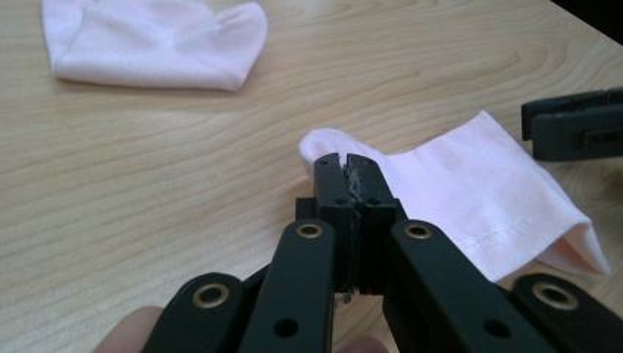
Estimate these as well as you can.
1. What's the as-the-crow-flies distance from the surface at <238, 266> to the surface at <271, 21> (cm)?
About 18.2 cm.
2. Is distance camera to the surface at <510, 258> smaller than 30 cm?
Yes.
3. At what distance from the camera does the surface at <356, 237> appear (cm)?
I'd estimate 8.3 cm.
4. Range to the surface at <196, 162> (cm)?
14.4 cm from the camera.
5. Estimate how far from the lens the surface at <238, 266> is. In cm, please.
About 12.1 cm from the camera.
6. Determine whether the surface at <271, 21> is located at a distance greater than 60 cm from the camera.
No.
